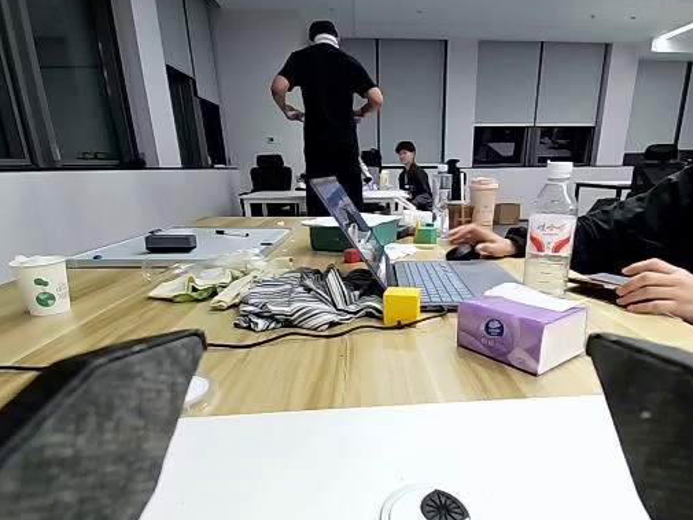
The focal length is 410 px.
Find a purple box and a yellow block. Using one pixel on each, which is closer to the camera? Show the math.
Purple box: at (526, 336), depth ≈ 42.7 cm
Yellow block: at (401, 299), depth ≈ 54.9 cm
Depths: 42.7 < 54.9
Closer: purple box
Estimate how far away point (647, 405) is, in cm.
7.3
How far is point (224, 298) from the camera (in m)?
0.605
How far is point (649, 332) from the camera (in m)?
0.529
